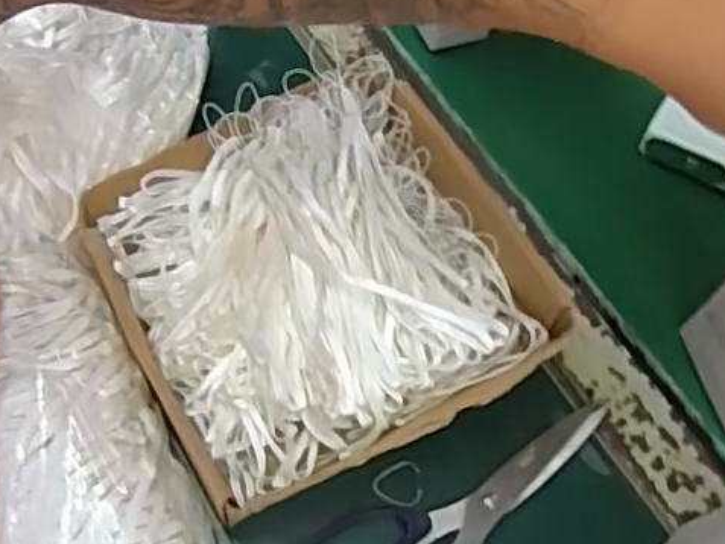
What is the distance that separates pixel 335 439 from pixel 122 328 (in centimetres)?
11.7

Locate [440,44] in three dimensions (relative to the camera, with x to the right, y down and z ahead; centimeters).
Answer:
(4.8, -14.5, 56.9)

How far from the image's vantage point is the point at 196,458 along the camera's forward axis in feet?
1.374

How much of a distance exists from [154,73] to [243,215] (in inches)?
4.35

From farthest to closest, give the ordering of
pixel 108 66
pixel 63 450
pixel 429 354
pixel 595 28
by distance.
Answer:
pixel 108 66
pixel 429 354
pixel 63 450
pixel 595 28

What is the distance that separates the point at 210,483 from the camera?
0.421 m

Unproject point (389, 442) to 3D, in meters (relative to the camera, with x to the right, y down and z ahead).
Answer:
(0.012, 0.079, 0.409)

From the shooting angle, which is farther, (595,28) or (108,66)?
(108,66)

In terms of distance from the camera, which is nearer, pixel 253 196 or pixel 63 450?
pixel 63 450

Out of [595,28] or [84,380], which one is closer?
[595,28]

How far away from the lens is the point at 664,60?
304 mm

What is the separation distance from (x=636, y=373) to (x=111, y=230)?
0.287 meters

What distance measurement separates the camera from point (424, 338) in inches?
17.59

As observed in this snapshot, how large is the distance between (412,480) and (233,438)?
91 mm

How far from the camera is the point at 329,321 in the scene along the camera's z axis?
443 mm

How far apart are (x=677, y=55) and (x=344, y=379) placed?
210 millimetres

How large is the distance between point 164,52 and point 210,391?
205mm

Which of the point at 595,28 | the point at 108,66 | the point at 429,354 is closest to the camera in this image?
the point at 595,28

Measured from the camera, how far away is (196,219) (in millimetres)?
477

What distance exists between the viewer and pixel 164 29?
1.678 ft

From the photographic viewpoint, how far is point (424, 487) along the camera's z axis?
0.438 metres

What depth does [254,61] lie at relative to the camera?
21.48 inches

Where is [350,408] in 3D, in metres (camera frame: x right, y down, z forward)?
(-0.007, 0.065, 0.426)
